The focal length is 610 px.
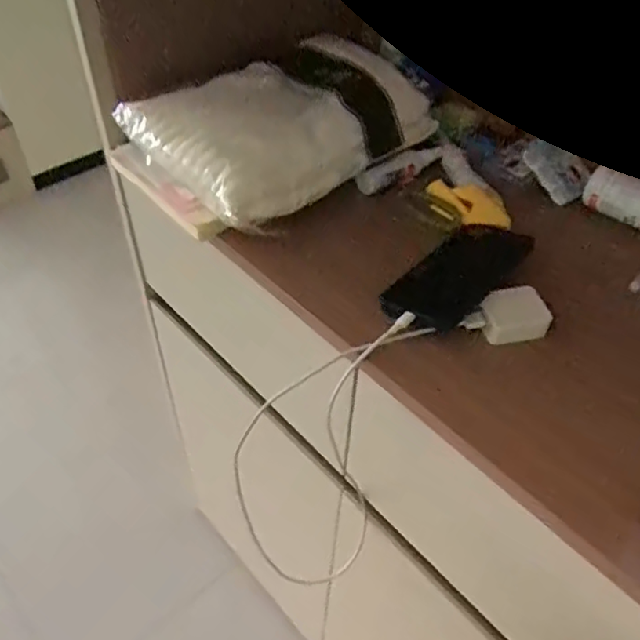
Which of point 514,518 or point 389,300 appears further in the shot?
point 514,518

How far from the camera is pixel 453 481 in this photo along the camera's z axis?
0.639 m

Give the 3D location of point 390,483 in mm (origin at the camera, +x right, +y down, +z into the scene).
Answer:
(76, 175, 650)

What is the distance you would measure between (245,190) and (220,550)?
3.418ft

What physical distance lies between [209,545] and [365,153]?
104.2cm

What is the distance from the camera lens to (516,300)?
0.548 metres

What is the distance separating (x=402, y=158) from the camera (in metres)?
0.684

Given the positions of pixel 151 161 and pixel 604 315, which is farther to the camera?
pixel 151 161

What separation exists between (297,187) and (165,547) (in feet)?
3.422

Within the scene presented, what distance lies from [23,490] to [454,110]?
1621mm

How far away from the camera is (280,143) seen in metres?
0.599

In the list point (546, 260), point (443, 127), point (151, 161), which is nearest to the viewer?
point (546, 260)

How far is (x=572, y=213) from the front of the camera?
2.188ft

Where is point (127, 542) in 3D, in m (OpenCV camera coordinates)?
(-0.434, 0.502, 1.371)

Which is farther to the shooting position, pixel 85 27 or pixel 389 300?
pixel 85 27

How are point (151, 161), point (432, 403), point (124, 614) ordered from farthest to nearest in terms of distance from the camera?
1. point (124, 614)
2. point (151, 161)
3. point (432, 403)

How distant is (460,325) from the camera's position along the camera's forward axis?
1.765 feet

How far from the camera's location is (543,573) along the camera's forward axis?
1.969 ft

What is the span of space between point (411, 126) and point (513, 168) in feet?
0.423

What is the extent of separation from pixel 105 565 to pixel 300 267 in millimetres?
959

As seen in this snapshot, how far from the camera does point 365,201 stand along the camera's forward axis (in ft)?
2.277

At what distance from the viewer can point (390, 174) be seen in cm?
68.8

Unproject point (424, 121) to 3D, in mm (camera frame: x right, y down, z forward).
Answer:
(118, -223, 684)
